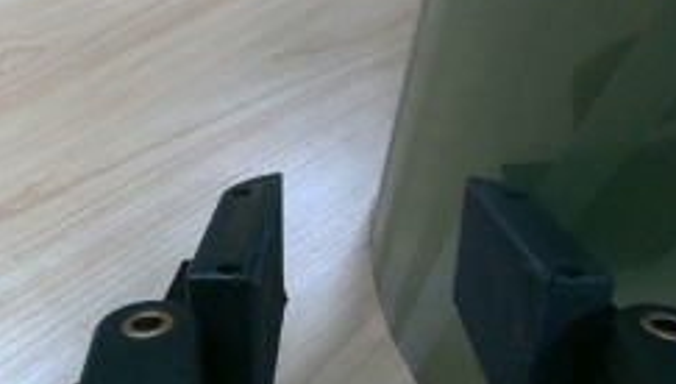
Does the point at column 137, row 6 fall at a range of less than 50 cm from the camera?
=> Yep
Is the bin wall @ column 674, row 54 more distant from the camera than 11 cm?
=> Nope
I want to know how far the point at column 424, row 257 is from the camera.
=> About 14.6 cm
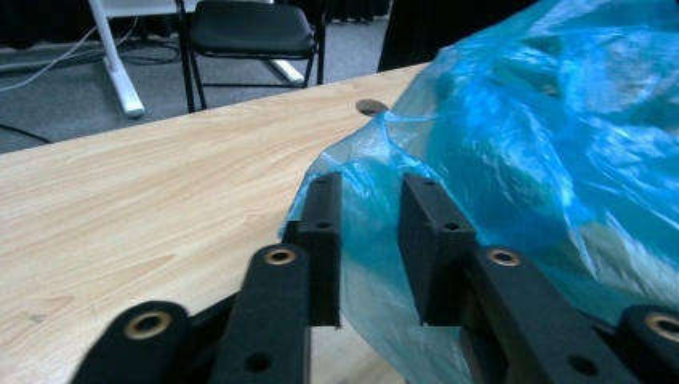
Does the point at column 108, row 255 fall at a range of less than 70 cm from the camera?
=> Yep
Is the point at column 306, row 279 more distant from the camera than 5 cm?
=> Yep
I want to know how far the point at column 146, row 103 is from the camera.
=> About 146.8 cm
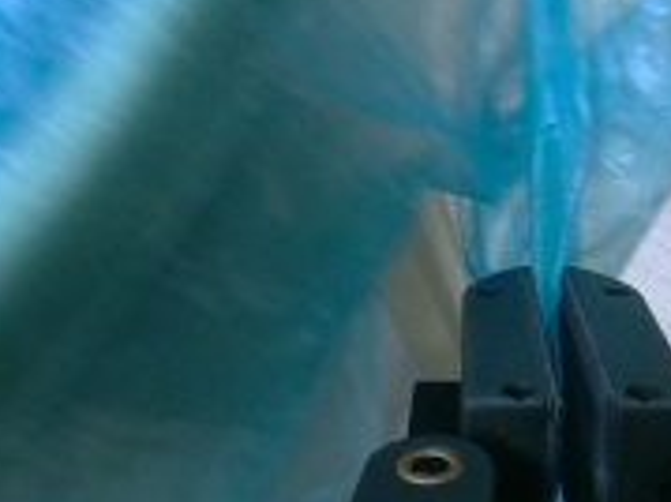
Does the point at column 661, row 361 fall at a range of less than 16 cm from the camera?
=> Yep
Is the point at column 515, row 473 more distant from the camera than 5 cm?
=> Yep
I want to know how far the point at column 515, row 346 is from the camera.
=> About 8.7 cm
